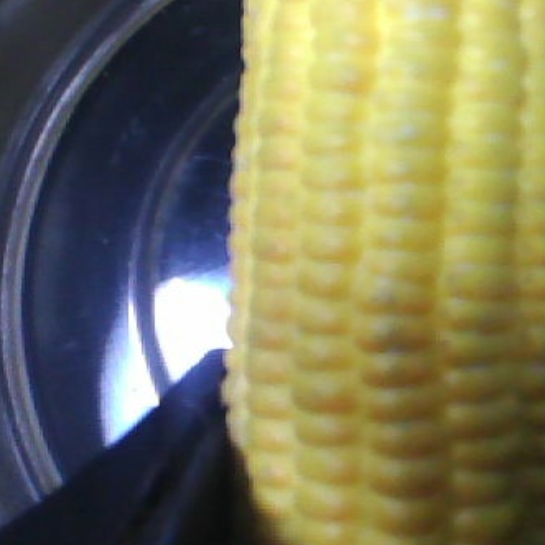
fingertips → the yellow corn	4.4 cm
